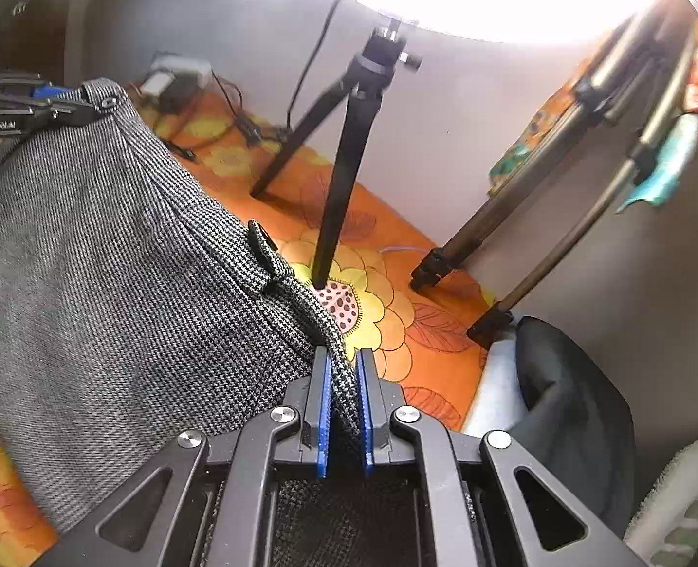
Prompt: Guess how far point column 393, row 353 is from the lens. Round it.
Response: I'd estimate 10 in.

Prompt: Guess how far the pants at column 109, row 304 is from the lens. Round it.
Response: I'd estimate 5 in.

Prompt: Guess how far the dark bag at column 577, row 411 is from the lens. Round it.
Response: I'd estimate 7 in.

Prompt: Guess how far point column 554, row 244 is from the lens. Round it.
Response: I'd estimate 11 in.

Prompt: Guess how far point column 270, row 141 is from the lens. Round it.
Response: I'd estimate 14 in.

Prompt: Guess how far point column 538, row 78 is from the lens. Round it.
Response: I'd estimate 8 in.

